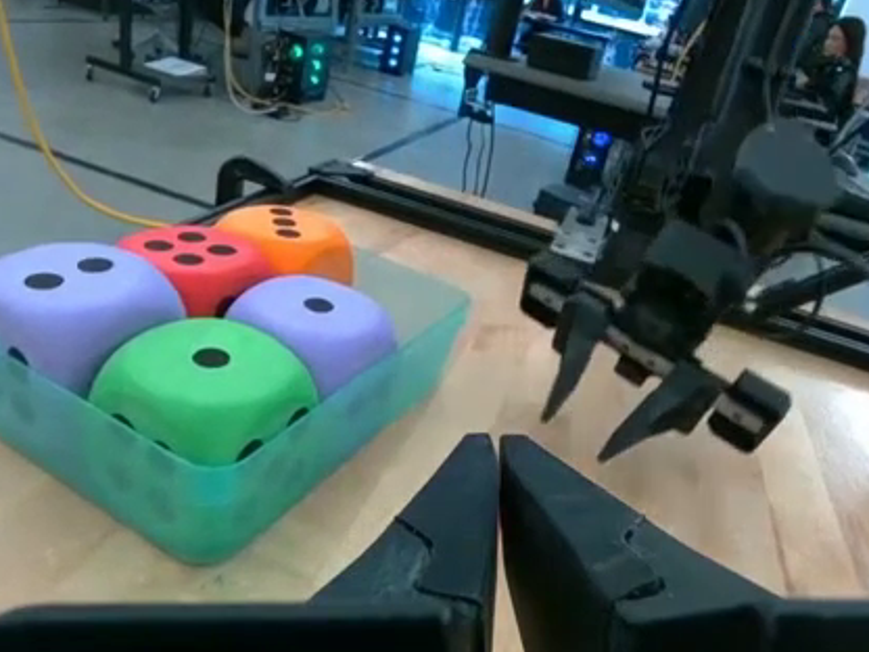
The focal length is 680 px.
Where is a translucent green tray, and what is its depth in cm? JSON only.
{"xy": [199, 508], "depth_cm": 28.8}
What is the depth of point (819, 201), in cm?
37.2
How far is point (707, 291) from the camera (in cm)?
38.0
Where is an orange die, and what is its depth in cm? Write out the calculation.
Location: (299, 239)
Endpoints: (227, 231), (351, 250)
Size in the image = √((351 - 227)² + (250 - 231)²) = 125 px
True size ≈ 8.3 cm
Depth = focal length × true size / size in the image = 680 × 8.3 / 125 = 45.2 cm
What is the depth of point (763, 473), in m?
0.48
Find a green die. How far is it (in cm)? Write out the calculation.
Location: (203, 383)
Endpoints: (132, 339), (281, 432)
Size in the image = √((281 - 132)² + (432 - 339)²) = 176 px
True size ≈ 7.9 cm
Depth = focal length × true size / size in the image = 680 × 7.9 / 176 = 30.5 cm
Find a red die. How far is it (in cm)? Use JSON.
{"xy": [207, 260], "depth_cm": 38.8}
